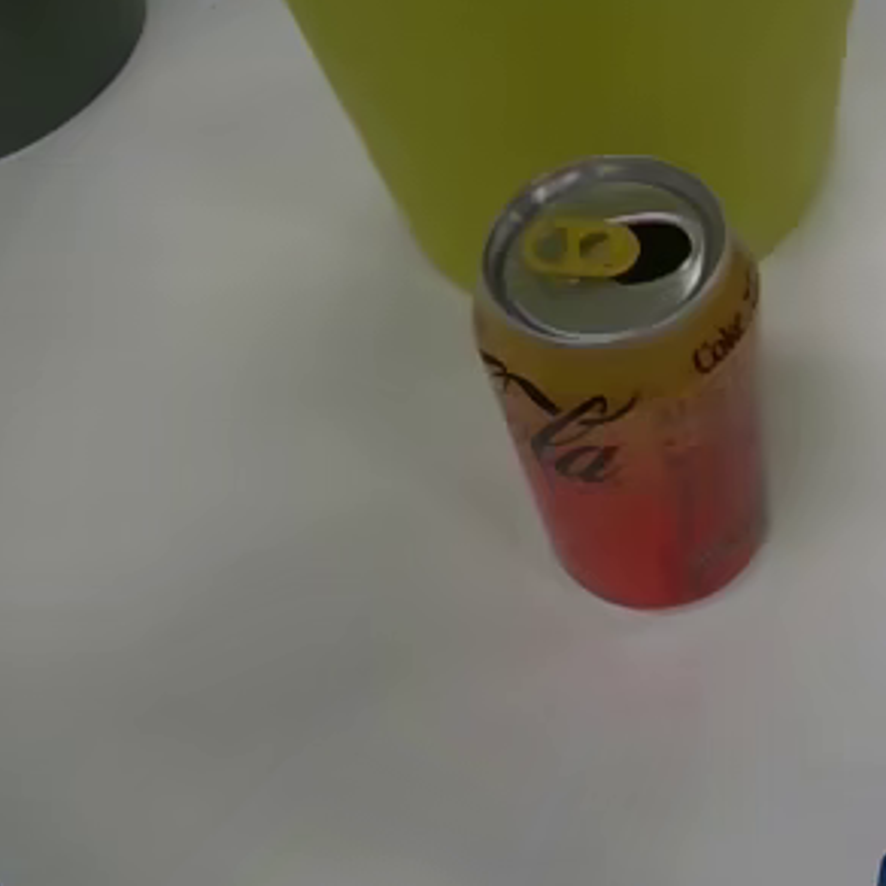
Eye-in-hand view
1. How wide is the can @ (626, 389) from the gripper's point of view?
A: 5.9 cm
B: 2.0 cm
C: 3.4 cm
D: 1.1 cm
A
